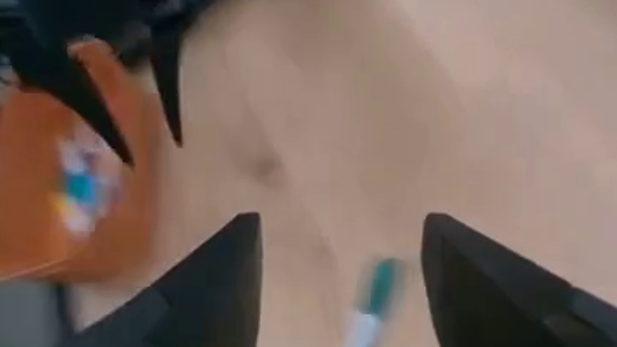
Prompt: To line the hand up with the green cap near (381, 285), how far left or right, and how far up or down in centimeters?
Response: right by 5.3cm and down by 15.1cm

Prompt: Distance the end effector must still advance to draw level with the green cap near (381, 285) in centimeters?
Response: 21.4cm

